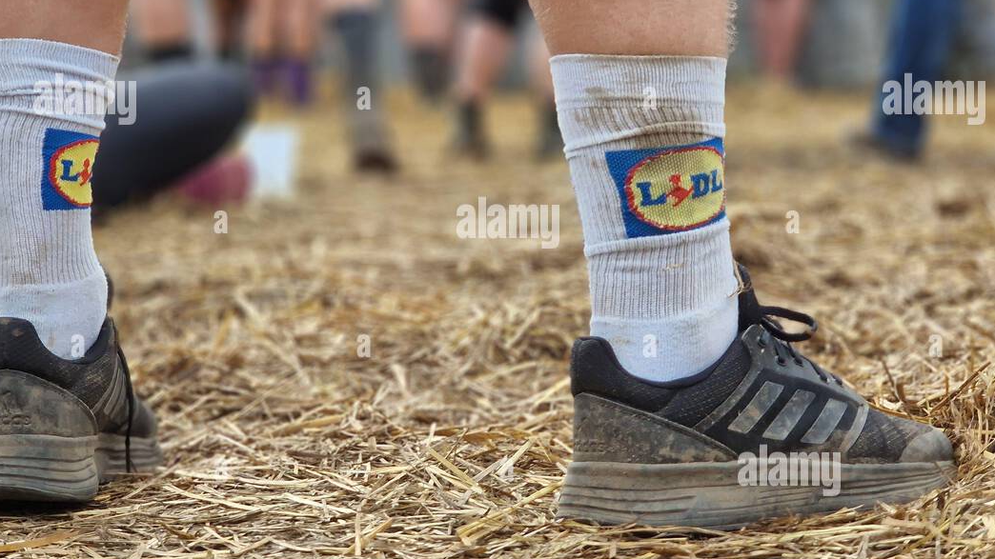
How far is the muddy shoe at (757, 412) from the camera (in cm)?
113.3
